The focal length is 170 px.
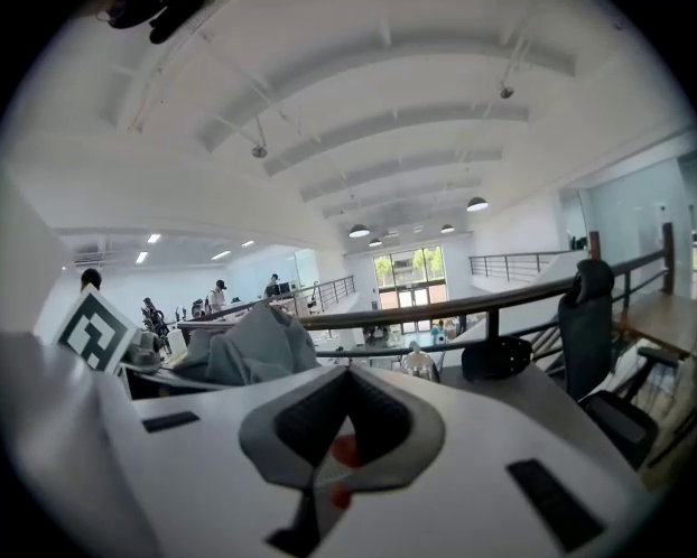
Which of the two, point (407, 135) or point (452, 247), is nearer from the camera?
point (407, 135)

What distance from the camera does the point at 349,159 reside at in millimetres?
3365

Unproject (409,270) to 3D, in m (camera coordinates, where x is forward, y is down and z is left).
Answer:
(6.730, -0.349, -2.524)

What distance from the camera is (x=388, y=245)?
22.370 ft

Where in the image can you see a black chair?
(584, 317)

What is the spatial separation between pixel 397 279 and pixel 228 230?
19.903ft

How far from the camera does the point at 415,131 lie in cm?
256.3

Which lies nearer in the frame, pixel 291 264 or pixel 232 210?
pixel 232 210

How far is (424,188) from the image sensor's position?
4582 millimetres

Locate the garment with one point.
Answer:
[252, 345]

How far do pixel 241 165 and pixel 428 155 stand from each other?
164.11 inches

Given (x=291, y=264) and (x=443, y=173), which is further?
(x=291, y=264)

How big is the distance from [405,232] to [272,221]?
501.3 centimetres

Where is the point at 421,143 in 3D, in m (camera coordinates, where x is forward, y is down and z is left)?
(2.953, -2.980, -1.606)

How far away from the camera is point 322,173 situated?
3.714m

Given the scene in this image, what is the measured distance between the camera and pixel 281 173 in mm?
3324

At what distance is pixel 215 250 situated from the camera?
17.880ft

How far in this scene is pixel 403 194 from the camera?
4.776 meters

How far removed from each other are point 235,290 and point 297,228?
158.36 inches
